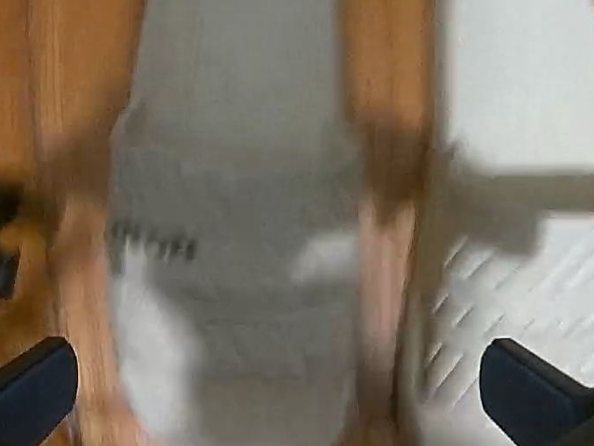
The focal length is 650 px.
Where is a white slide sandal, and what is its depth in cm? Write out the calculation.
Location: (238, 161)
Edges: (111, 183), (361, 188)
Size in the image = sqrt((361 - 111)**2 + (188 - 183)**2) = 250 px
True size ~ 10.9 cm
Distance from the camera = focal length * true size / size in the image = 650 * 10.9 / 250 = 28.3 cm
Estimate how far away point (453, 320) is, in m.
0.252
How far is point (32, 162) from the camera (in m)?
0.302
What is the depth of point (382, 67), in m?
0.308
